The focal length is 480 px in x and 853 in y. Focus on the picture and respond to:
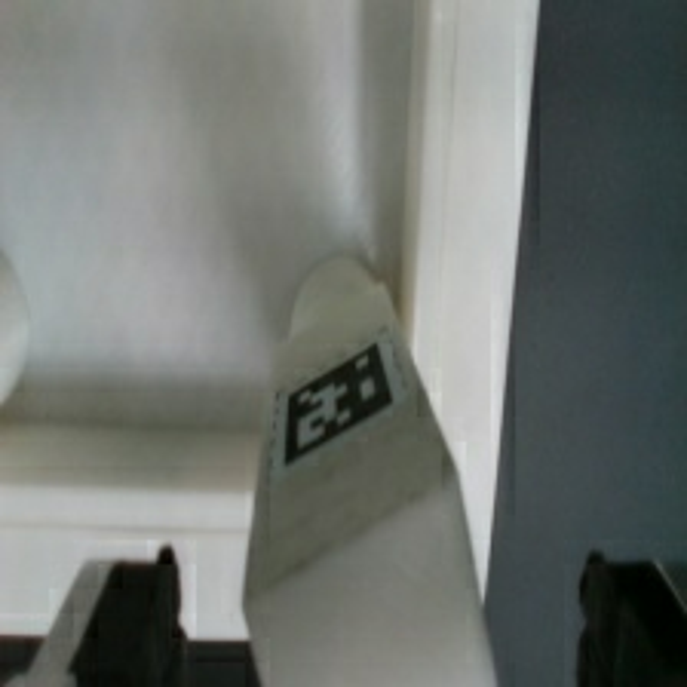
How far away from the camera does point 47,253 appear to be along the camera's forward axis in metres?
0.148

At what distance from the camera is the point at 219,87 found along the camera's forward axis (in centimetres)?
14.3

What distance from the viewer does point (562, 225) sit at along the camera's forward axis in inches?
6.33

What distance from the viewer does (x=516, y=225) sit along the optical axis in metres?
0.130

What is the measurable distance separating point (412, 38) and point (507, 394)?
0.076m

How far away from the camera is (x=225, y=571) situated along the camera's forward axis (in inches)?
5.67

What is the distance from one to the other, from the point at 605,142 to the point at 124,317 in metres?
0.157

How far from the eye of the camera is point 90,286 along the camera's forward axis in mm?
151

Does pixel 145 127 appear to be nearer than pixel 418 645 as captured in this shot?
No

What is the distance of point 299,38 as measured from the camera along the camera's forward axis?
0.467 feet

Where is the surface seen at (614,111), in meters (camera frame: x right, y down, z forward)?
(0.085, -0.041, 0.156)

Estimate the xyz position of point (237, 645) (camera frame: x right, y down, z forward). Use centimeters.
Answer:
(-4.1, 6.5, 18.2)

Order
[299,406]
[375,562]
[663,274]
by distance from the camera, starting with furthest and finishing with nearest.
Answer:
[663,274] → [299,406] → [375,562]

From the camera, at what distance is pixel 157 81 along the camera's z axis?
5.59 inches

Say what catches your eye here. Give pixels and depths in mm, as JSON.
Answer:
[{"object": "leg", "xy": [345, 461], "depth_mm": 77}]

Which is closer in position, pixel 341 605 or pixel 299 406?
pixel 341 605

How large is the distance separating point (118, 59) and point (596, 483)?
17.8cm

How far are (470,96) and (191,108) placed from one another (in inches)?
3.16
